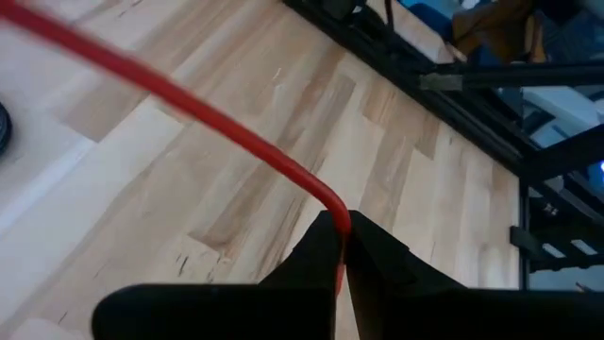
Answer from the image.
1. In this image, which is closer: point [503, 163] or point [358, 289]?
point [358, 289]
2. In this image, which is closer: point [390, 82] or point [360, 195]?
point [360, 195]
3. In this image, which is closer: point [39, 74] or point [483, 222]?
point [39, 74]
